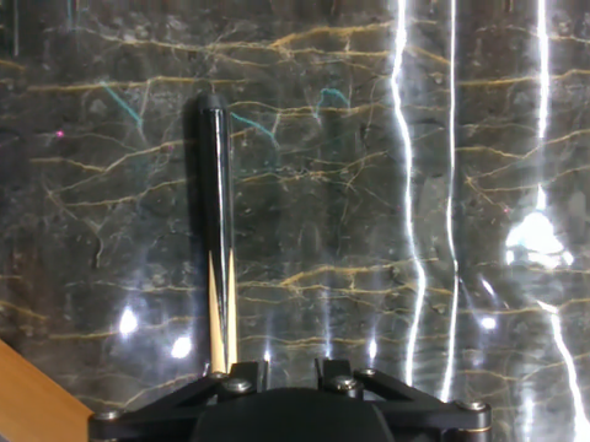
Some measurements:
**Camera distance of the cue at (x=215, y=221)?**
33.3 cm

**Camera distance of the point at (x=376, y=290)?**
35.4 cm

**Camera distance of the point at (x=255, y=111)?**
33.8 cm

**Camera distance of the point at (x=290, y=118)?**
33.9 cm

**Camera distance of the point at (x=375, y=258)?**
35.1 cm

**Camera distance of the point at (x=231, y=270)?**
34.3 cm

